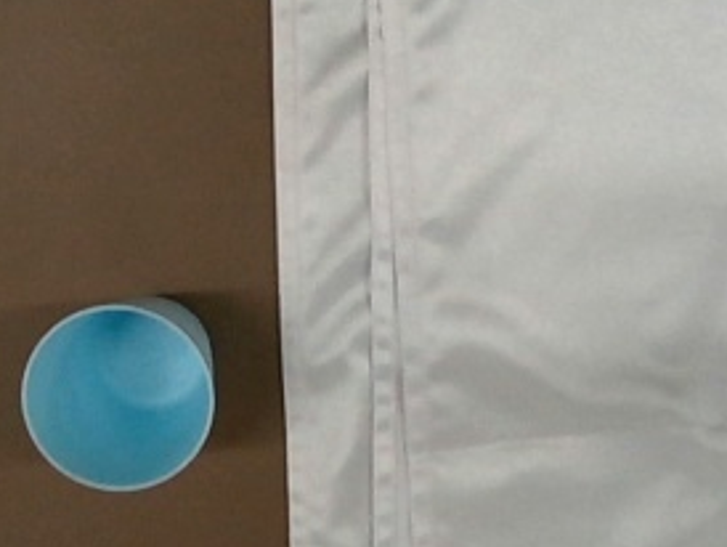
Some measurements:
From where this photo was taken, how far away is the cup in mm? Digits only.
487
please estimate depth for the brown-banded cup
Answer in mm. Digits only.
Brown-banded cup not found.
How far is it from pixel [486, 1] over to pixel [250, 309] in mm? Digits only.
179
